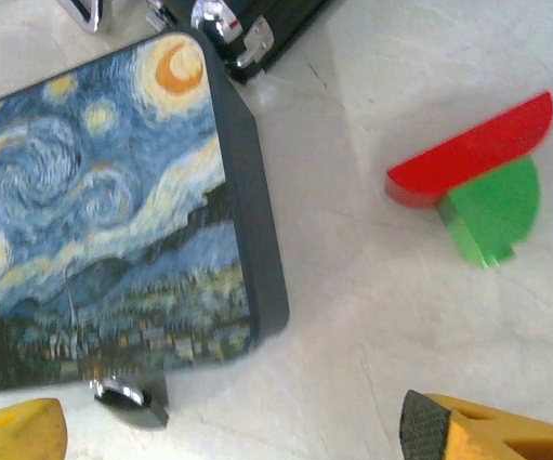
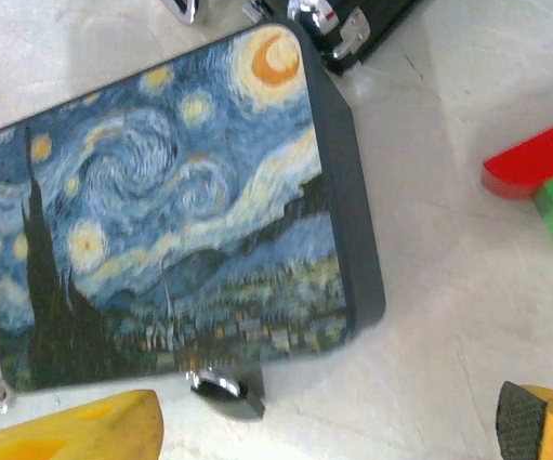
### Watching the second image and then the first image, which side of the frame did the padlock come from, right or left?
right

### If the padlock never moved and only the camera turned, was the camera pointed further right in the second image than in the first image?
no

